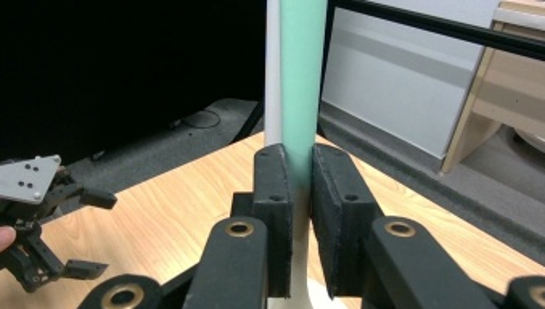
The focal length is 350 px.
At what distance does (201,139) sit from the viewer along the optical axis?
180.9 cm

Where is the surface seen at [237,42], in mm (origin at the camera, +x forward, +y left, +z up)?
(1822, 185, 586)

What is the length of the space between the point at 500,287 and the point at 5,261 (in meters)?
0.56

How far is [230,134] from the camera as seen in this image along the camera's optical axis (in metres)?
1.85

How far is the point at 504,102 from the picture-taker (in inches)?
50.52

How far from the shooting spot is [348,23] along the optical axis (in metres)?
1.62

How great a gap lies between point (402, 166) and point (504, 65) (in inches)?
21.91

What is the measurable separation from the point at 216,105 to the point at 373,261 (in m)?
2.10

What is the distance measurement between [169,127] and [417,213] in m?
1.57

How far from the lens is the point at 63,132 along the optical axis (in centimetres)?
141.9

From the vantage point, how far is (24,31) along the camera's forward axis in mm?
1158

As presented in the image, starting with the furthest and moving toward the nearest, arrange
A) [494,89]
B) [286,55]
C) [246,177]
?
1. [494,89]
2. [246,177]
3. [286,55]

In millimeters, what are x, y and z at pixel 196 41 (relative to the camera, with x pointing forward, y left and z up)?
(1657, 361, 542)

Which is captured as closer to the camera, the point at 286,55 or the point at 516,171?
the point at 286,55

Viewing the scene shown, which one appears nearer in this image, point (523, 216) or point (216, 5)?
point (523, 216)

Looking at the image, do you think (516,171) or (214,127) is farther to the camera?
(214,127)

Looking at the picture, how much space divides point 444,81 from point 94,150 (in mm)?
1516

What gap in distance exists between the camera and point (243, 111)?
6.723 feet

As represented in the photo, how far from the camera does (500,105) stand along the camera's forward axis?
1297 millimetres

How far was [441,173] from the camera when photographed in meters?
1.54

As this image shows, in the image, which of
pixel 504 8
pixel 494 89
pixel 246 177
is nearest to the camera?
pixel 246 177

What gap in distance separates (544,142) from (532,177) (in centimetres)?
16.6

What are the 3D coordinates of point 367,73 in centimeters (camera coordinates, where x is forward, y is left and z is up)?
(164.6, -44.6, 38.3)
